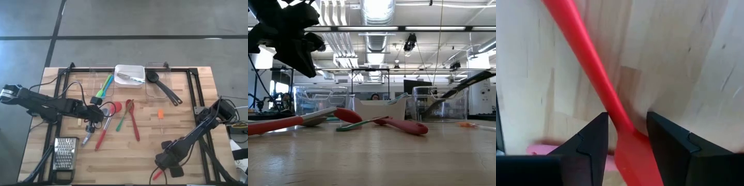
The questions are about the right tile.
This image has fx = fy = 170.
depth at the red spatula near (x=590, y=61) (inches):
3.4
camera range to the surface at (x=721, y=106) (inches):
3.3
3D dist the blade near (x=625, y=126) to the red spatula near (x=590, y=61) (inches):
1.7
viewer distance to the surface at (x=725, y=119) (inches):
3.4
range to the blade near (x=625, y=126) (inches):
3.9
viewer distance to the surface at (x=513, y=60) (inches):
3.9
